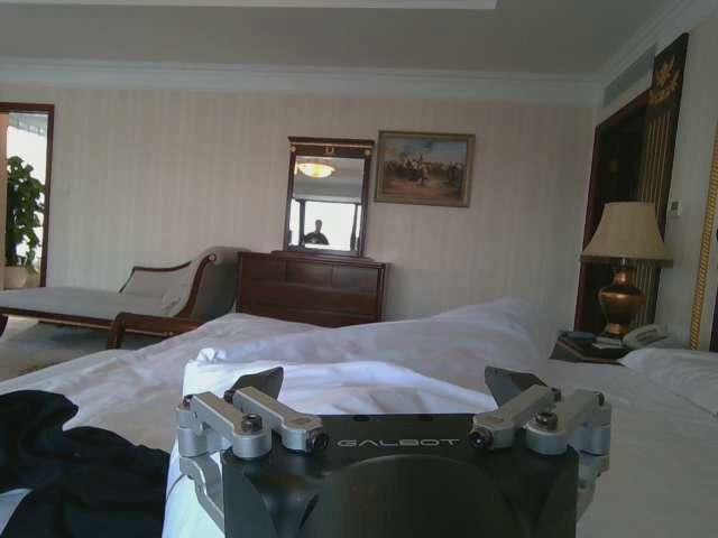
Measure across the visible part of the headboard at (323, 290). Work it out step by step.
Physical size ≈ 113.2 cm
Edge pixels: (238, 283), (383, 296)
Size in the image = √((383 − 238)² + (296 − 283)²) = 146 px
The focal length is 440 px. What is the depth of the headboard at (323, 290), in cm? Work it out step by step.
Distance = focal length × physical size / size in the image = 440 × 113.2 / 146 = 341.2 cm
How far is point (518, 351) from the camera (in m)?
1.105
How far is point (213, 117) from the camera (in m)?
3.885
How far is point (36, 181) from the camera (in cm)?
488.9
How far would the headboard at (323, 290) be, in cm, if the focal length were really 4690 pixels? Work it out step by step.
Distance = focal length × physical size / size in the image = 4690 × 113.2 / 146 = 3636.4 cm
